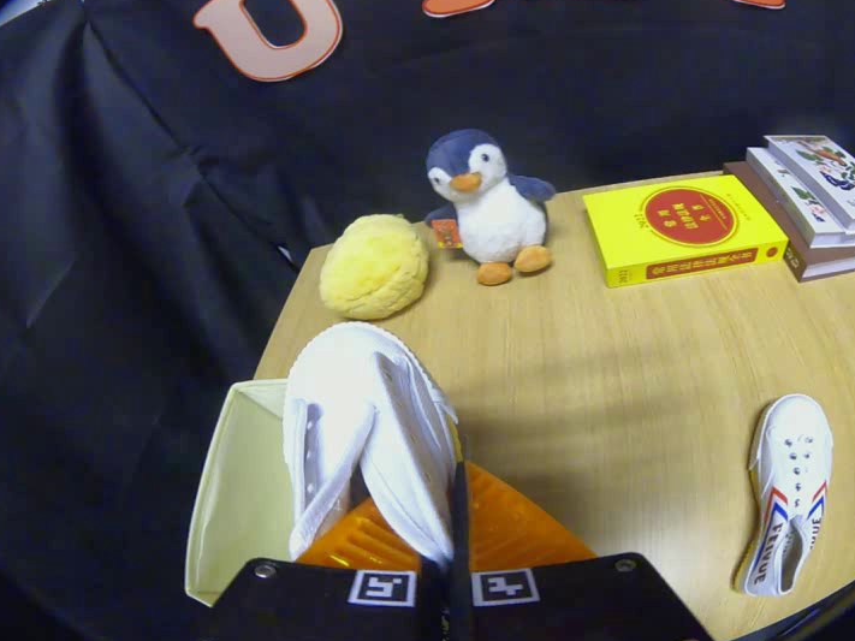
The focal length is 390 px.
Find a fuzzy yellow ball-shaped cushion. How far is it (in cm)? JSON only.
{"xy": [374, 267], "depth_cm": 51.7}
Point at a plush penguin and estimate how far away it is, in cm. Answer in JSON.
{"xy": [492, 207], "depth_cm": 49.3}
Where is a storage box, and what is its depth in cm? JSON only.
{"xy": [239, 481], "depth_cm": 31.7}
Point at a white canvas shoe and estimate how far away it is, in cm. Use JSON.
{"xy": [366, 435], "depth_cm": 11.9}
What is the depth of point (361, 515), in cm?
10.0
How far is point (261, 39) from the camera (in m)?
0.543
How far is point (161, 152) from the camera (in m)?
0.741
